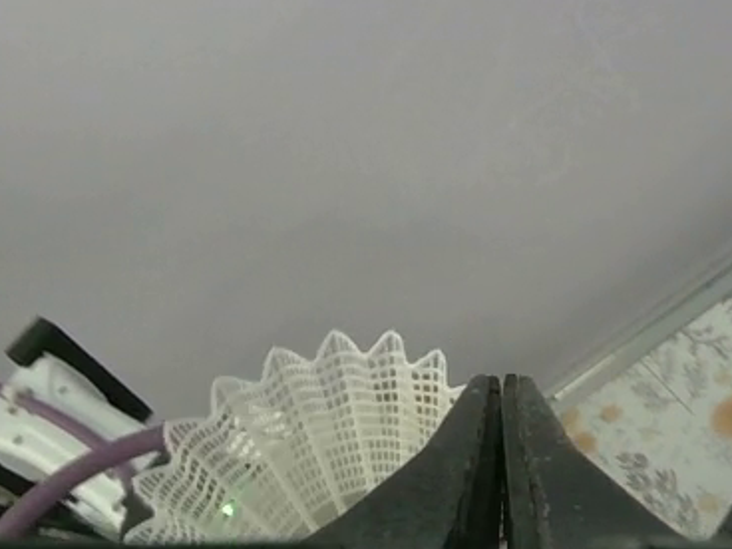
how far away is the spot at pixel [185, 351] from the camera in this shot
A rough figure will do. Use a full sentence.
The range from the camera to the spot at pixel [185, 351] is 79 cm.
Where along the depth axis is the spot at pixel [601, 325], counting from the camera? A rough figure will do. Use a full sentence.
The depth at the spot at pixel [601, 325] is 84 cm.
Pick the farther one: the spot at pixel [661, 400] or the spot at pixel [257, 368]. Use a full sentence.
Of the spot at pixel [661, 400] and the spot at pixel [257, 368], the one with the larger depth is the spot at pixel [257, 368].
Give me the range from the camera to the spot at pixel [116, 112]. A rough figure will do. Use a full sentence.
The spot at pixel [116, 112] lies at roughly 69 cm from the camera.
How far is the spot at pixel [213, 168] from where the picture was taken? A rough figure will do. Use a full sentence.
The spot at pixel [213, 168] lies at roughly 72 cm from the camera.
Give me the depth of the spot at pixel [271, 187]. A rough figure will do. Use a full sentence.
The spot at pixel [271, 187] sits 73 cm from the camera.
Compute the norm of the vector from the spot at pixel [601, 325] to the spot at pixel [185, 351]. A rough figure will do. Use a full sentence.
Taking depth into account, the spot at pixel [601, 325] and the spot at pixel [185, 351] are 39 cm apart.
